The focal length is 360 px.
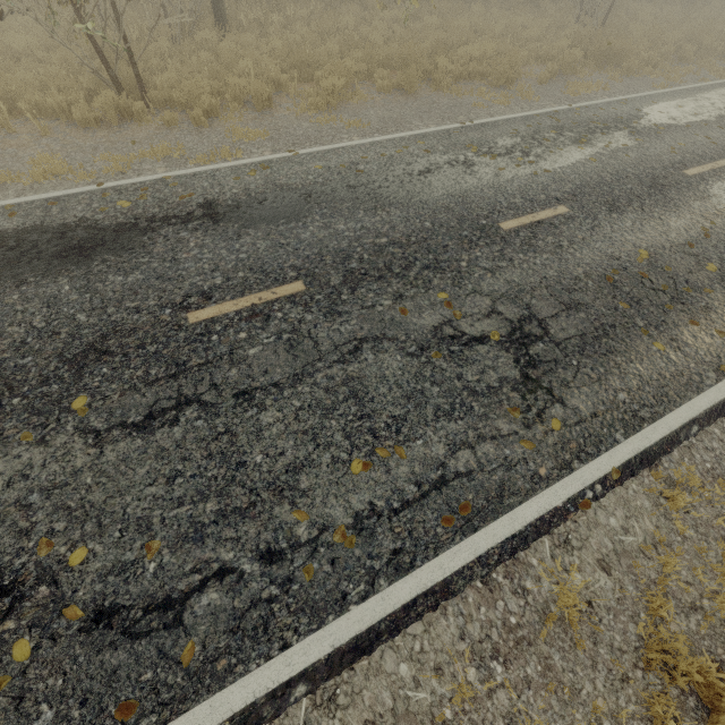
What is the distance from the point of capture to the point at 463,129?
8.21 m

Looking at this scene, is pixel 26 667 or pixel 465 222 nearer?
pixel 26 667

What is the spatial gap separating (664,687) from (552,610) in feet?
3.14

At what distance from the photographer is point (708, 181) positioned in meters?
7.39

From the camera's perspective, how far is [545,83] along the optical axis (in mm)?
10711

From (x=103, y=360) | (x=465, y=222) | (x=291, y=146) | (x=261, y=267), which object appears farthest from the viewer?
(x=291, y=146)

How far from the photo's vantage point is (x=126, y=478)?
3.36m

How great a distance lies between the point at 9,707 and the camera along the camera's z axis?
8.22ft

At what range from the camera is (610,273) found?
5.54 m

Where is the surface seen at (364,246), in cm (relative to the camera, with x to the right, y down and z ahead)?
(3, -175, 546)

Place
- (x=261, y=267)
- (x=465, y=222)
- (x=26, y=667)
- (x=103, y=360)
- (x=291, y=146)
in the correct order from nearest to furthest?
(x=26, y=667) < (x=103, y=360) < (x=261, y=267) < (x=465, y=222) < (x=291, y=146)

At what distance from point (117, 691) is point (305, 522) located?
1683 millimetres

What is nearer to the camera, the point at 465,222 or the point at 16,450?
the point at 16,450

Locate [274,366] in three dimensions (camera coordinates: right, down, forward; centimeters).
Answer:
(-100, 5, 414)

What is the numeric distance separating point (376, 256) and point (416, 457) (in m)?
3.03

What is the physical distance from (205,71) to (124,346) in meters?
8.94

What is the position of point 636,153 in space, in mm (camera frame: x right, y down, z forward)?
(5976, -4565, 7918)

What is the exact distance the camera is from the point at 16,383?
3787 mm

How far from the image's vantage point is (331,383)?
4082 millimetres

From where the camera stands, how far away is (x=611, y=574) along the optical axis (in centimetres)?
342

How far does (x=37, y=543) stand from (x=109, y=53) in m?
12.0

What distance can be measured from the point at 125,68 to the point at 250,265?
7.31m

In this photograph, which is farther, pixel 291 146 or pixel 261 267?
pixel 291 146
